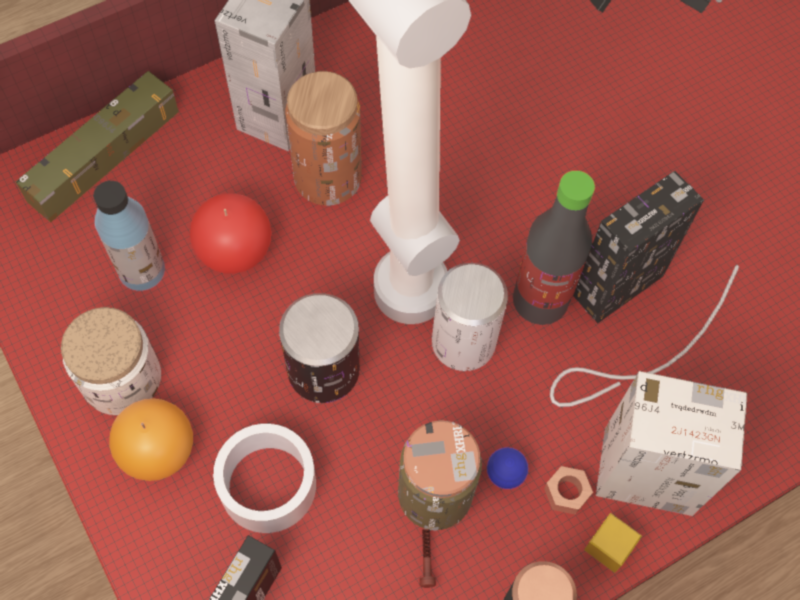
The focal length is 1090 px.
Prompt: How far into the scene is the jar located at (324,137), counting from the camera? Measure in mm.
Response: 1080 mm

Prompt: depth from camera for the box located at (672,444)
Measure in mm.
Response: 926 mm

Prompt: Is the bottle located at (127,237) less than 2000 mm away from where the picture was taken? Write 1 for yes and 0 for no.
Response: 1

